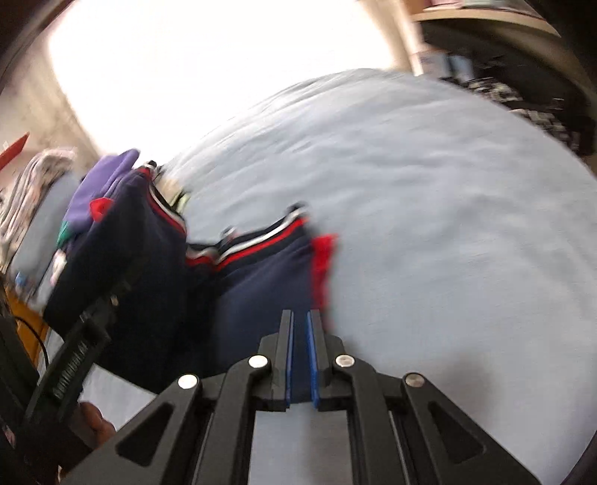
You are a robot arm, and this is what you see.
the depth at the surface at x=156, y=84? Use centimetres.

78.1 centimetres

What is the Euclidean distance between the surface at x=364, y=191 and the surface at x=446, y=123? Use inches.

9.2 inches

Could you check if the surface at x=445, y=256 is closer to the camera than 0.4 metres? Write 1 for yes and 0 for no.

1

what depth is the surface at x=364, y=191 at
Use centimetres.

26.9 centimetres

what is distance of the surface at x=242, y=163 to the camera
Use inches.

19.3 inches

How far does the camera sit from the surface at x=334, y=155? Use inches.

13.7 inches

